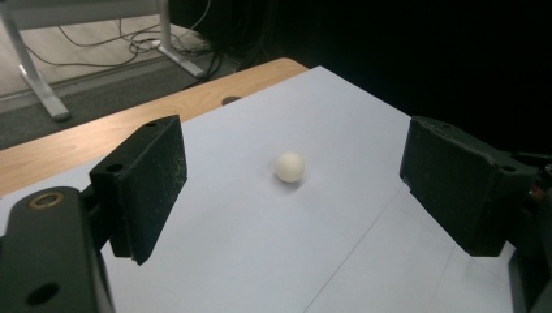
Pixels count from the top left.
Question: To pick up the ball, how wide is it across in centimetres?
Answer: I'd put it at 3.7 centimeters.

